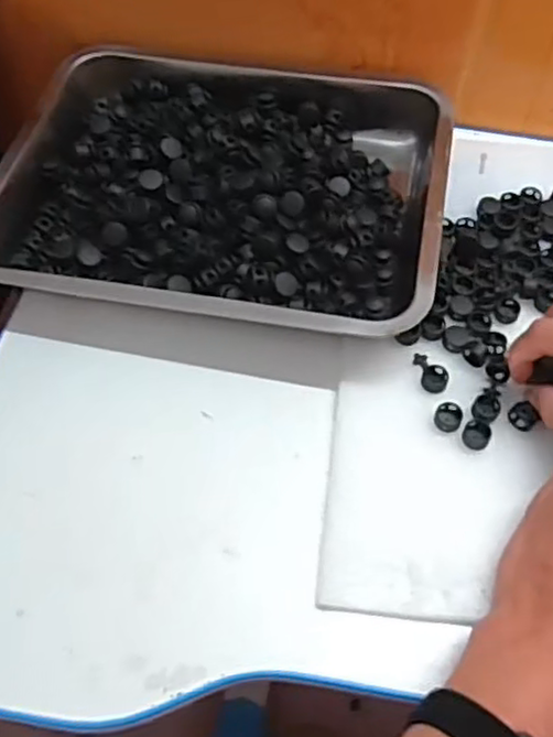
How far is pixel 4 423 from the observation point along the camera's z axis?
1.586 ft

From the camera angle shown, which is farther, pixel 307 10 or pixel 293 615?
pixel 307 10

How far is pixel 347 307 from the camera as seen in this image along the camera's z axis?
49.6 cm

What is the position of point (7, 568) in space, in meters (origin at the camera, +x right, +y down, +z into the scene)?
(-0.151, 0.112, 0.442)

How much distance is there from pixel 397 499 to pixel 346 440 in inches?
1.91

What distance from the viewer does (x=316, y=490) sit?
0.453m

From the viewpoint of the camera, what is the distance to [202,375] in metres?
0.499

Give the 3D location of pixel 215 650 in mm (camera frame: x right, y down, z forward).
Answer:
(-32, 151, 415)

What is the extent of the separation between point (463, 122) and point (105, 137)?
303 mm

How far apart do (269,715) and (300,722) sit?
5.3cm

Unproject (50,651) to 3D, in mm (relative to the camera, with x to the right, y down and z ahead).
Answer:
(-120, 150, 420)

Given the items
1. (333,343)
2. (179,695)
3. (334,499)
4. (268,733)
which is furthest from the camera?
(268,733)

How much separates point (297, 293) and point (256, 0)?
24.8 centimetres

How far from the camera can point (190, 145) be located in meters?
0.567

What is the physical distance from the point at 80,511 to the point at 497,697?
0.252 metres

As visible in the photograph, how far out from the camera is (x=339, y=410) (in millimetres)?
478

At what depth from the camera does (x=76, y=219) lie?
1.825ft

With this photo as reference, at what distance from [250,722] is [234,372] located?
0.629 m

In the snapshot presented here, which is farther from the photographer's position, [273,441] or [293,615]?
[273,441]

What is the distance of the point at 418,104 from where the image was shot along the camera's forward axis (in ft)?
1.875

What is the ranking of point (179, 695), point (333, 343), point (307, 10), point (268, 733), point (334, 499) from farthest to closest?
point (268, 733)
point (307, 10)
point (333, 343)
point (334, 499)
point (179, 695)

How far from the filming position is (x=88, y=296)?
49.9 centimetres

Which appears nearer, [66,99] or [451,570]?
[451,570]
